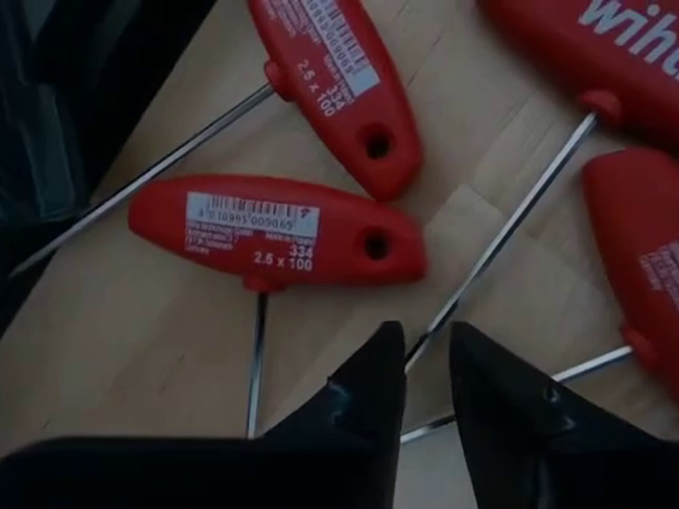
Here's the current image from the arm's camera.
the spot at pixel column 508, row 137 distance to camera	0.104 meters.
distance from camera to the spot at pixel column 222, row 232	0.108 meters.
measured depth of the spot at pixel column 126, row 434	0.145 meters.
